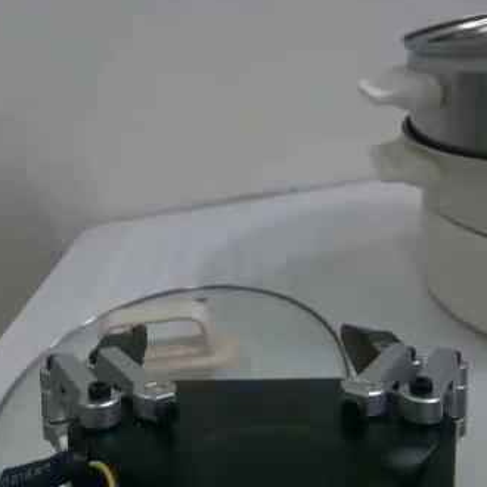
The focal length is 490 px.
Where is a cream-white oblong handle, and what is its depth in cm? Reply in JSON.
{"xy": [403, 87], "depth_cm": 34.1}
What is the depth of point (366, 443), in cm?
13.4
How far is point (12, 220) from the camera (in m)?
0.78
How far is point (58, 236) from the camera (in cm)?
79.0
